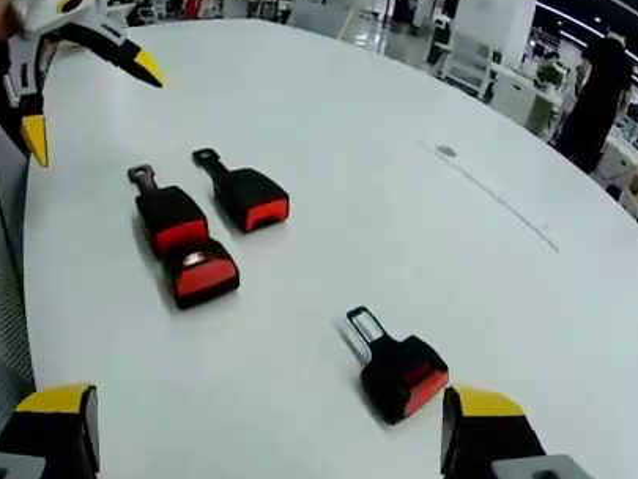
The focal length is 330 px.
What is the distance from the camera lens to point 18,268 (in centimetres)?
21.5

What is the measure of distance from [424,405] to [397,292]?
4.19 inches

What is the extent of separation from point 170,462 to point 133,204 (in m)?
0.25

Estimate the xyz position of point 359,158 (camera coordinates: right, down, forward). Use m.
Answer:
(0.062, -0.117, 0.473)

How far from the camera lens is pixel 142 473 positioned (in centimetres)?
13.4

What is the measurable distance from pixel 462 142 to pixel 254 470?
692mm

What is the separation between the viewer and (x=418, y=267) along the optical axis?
1.053ft

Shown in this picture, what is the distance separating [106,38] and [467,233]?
464 mm

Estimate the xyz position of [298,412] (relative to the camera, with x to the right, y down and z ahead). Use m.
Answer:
(-0.009, 0.108, 0.191)

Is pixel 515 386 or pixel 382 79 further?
pixel 382 79

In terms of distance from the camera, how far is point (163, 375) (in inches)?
7.27

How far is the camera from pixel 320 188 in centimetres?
39.0

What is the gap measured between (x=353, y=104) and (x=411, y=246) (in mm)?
401

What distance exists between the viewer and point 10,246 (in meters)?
0.22

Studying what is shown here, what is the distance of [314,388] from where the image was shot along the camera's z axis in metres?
0.21

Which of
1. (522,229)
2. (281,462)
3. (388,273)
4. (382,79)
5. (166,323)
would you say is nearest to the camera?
(281,462)

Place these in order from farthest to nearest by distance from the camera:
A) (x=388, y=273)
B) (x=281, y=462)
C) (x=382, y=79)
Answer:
(x=382, y=79)
(x=388, y=273)
(x=281, y=462)

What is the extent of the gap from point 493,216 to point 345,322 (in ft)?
1.07

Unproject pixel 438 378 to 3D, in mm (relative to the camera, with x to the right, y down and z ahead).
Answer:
(85, 92, 203)

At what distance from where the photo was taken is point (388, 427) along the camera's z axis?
194mm

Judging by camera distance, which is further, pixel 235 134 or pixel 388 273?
pixel 235 134

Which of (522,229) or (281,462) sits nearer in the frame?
(281,462)

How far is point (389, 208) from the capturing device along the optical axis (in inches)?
15.31
